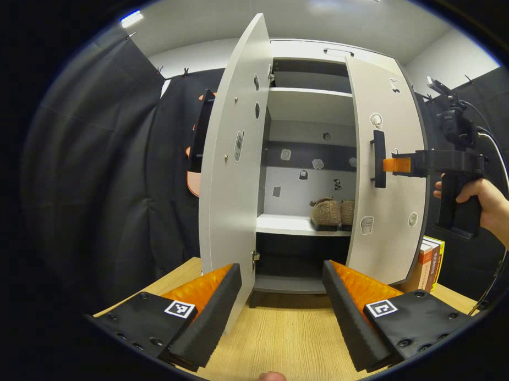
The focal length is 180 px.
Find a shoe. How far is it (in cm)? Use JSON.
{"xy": [327, 209], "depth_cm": 43.0}
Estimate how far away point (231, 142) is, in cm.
24.9
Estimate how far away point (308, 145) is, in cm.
70.9
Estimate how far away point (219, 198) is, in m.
0.226
